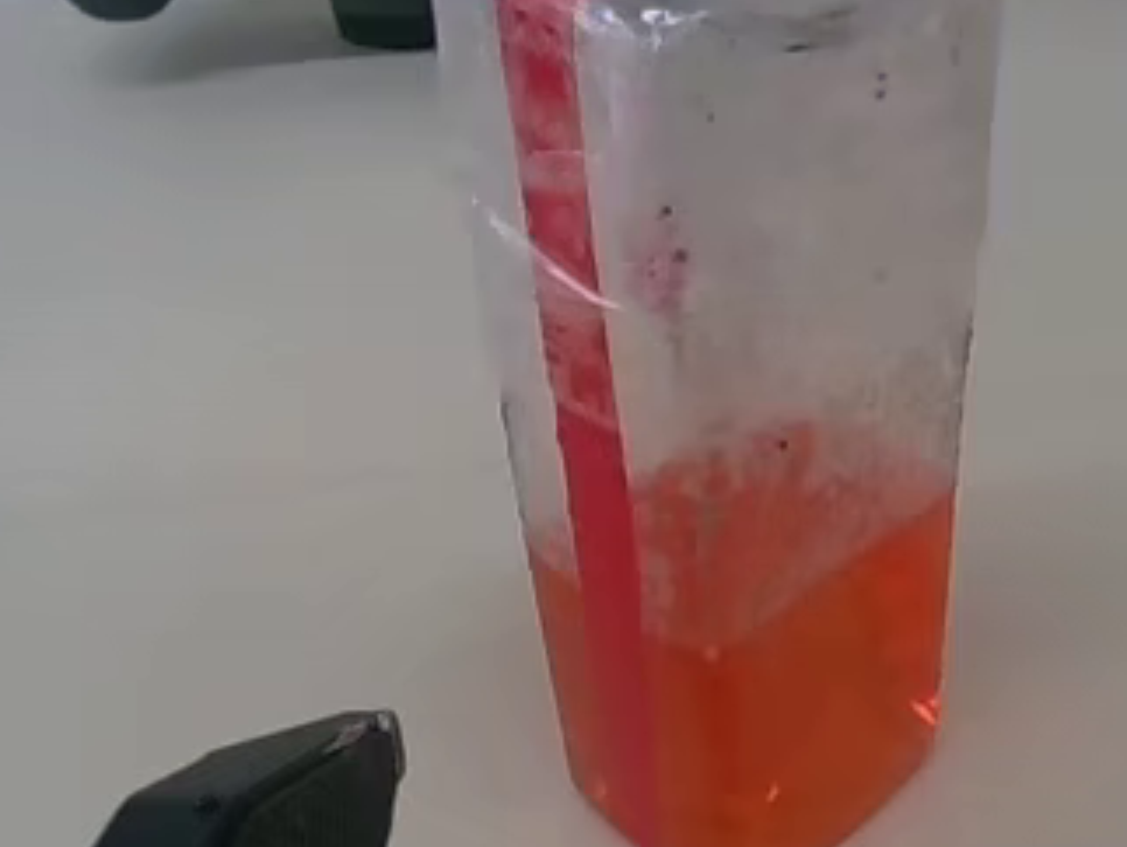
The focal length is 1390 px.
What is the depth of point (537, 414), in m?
0.166
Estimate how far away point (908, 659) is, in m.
0.204
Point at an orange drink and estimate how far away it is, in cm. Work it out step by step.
Location: (754, 663)
Opposite edges: (491, 341), (971, 341)
Span in the image = 971 - 491 = 480 px
Actual span ≈ 6.1 cm
Depth = focal length × actual span / span in the image = 1390 × 6.1 / 480 = 17.7 cm
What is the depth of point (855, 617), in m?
0.190
